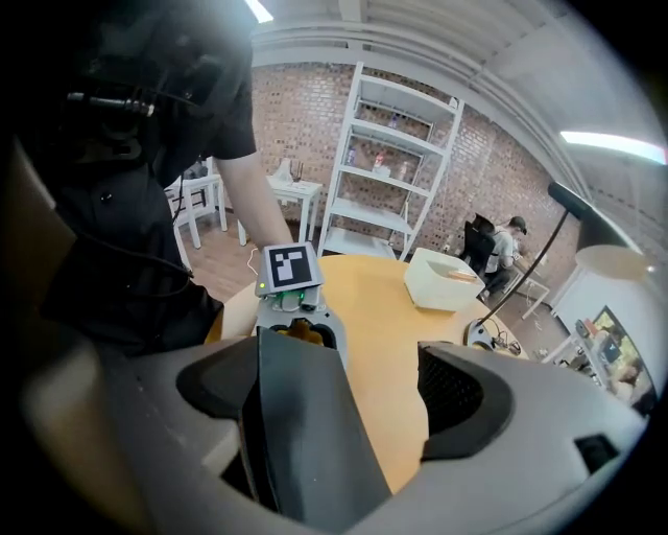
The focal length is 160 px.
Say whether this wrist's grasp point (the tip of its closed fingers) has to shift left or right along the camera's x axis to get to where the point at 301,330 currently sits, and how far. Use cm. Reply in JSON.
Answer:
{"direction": "left", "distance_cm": 6.0}

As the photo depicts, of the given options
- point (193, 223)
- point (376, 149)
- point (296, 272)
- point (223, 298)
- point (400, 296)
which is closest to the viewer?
point (296, 272)

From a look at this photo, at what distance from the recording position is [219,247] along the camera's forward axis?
65.88 inches

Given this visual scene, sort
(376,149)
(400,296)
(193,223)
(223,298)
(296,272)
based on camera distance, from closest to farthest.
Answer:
(296,272) < (400,296) < (223,298) < (193,223) < (376,149)

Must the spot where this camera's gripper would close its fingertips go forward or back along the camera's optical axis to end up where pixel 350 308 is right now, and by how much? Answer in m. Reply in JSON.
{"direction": "forward", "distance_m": 0.270}

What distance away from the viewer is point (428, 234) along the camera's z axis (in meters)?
2.187

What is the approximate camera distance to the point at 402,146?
1606mm

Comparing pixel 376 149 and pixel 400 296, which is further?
pixel 376 149

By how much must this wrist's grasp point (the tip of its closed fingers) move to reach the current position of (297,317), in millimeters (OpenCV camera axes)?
(-46, 22, 109)

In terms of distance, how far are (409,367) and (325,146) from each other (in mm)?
2367

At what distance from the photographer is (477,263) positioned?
1494 mm

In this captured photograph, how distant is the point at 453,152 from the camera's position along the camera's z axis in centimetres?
152.8

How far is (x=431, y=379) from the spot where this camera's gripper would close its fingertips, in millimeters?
73

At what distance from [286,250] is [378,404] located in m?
0.291

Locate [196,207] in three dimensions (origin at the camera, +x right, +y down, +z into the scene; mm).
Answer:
(-2469, -1019, 2196)

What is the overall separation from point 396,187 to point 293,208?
1.520 m

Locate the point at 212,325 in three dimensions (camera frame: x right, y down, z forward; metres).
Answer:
(-0.240, 0.120, 0.253)

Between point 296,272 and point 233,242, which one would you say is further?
point 233,242

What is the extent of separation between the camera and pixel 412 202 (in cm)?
197.5

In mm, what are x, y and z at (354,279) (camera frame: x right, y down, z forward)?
(59, 46, 469)

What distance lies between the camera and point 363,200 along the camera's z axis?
2093 mm

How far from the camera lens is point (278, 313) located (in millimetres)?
209

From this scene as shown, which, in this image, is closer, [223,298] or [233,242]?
[223,298]

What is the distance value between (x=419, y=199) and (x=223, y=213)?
2.655 meters

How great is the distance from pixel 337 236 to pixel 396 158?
129.0 centimetres

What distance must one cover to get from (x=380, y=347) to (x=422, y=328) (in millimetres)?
141

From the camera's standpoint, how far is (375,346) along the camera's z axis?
304 millimetres
